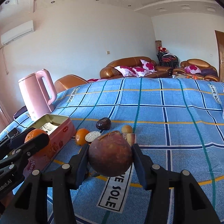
* **range to the dark date near 103,123:** 0.251 m
* **depth of the tin near 53,138:** 0.206 m
* **the round brown-purple fruit near 110,155 range from camera:** 0.090 m
* **deeper of point 87,60 and point 124,150:** point 87,60
* **viewer distance to point 125,190:** 0.122 m
* **straight-line distance the tin near 53,138 to the round brown-purple fruit near 110,155:** 0.175 m
* **range to point 60,109:** 0.428 m
* **point 144,72 distance from viewpoint:** 2.386 m
